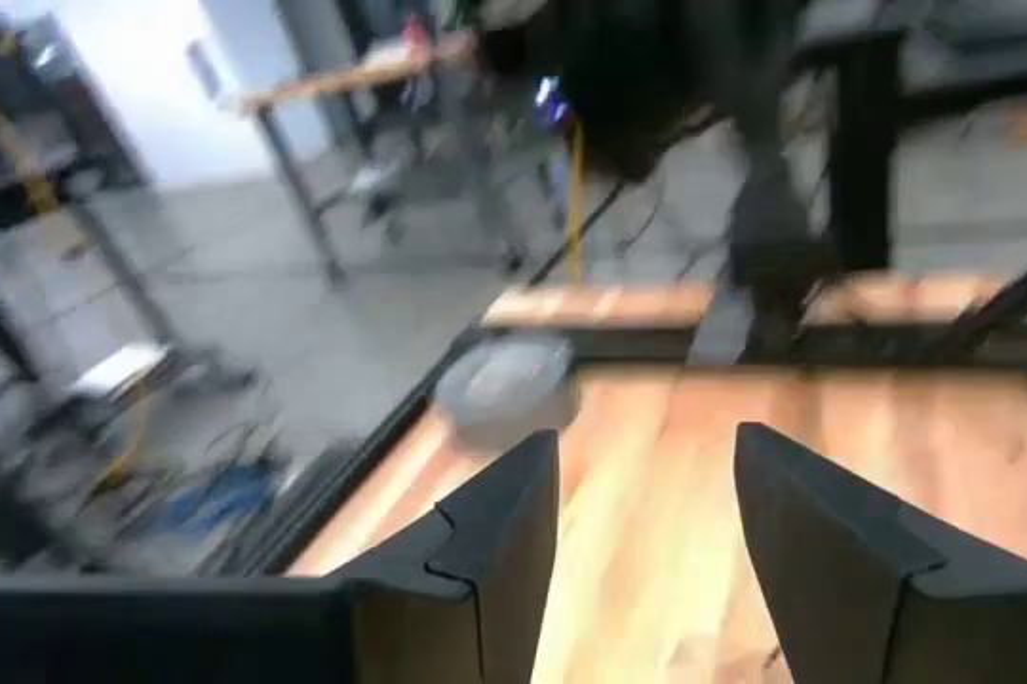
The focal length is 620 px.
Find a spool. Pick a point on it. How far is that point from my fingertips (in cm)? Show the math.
Where the fingertips would meet: at (655, 455), depth ≈ 11.0 cm
Spool: at (506, 396), depth ≈ 57.5 cm
Ahead = object depth − fingertip depth = 57.5 − 11.0 = 46.5 cm
Right of the fingertips ≈ -9.5 cm
Down from the fingertips ≈ 2.6 cm
Distance = √(ahead² + right² + down²) = √(46.5² + (-9.5)² + 2.6²) = 47.5 cm
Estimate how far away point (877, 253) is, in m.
0.938
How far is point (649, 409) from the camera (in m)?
0.586
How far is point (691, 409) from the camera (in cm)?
57.2
